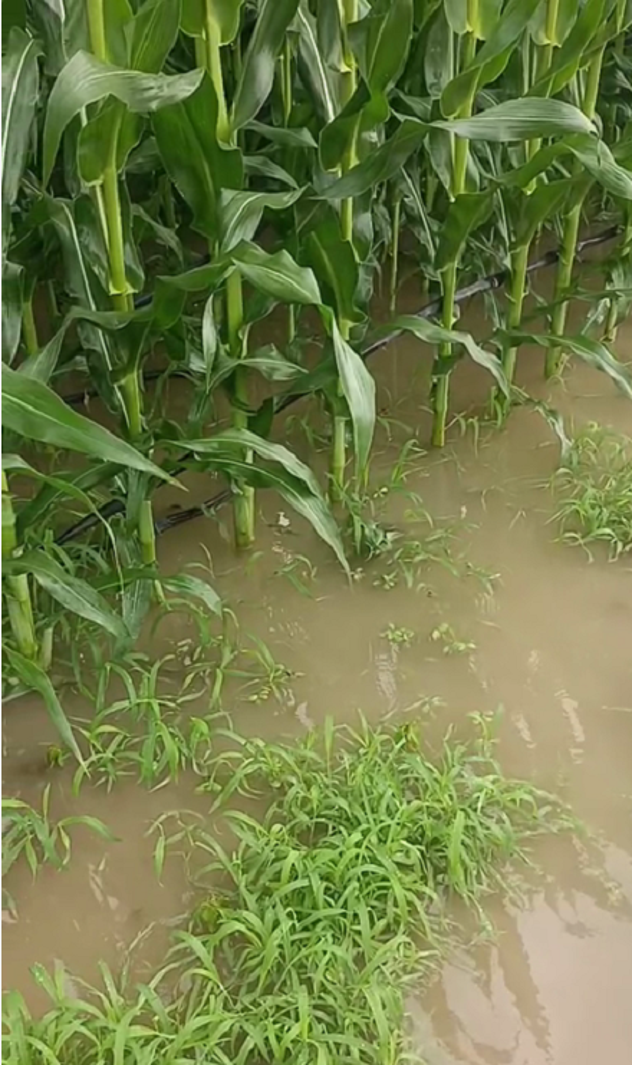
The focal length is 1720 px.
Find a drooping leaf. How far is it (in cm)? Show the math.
Pixel: (273, 478)
Opposite edges: (216, 434), (348, 566)
Apparent size = √((348 − 216)² + (566 − 434)²) = 187 px
Actual size ≈ 34.0 cm
Distance from the camera = focal length × actual size / apparent size = 1720 × 34.0 / 187 = 312.7 cm
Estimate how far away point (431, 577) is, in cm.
356.2
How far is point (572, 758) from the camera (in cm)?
321.0
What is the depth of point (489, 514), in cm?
372.1
